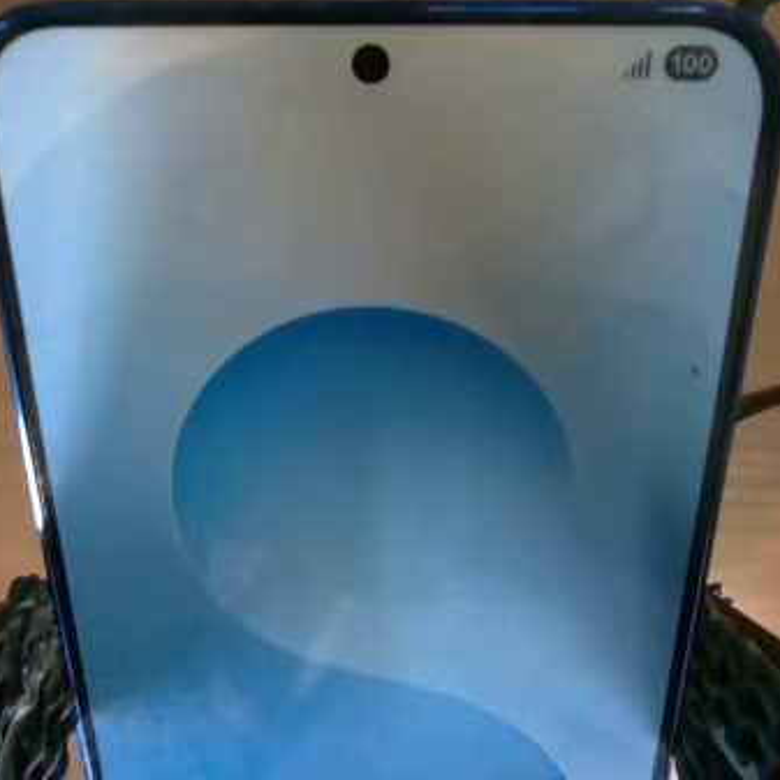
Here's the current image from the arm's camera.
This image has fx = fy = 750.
**Question:** How far would my fingertips travel in a straight line to get to the phone @ (378, 221)?
**Answer:** 5.3 cm

